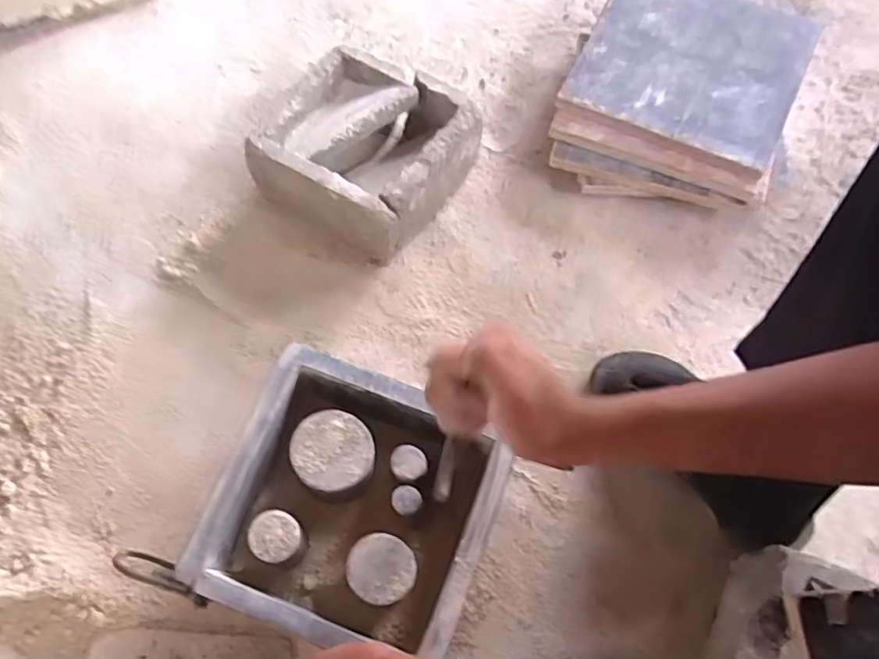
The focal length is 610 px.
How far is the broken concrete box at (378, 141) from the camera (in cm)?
74.3
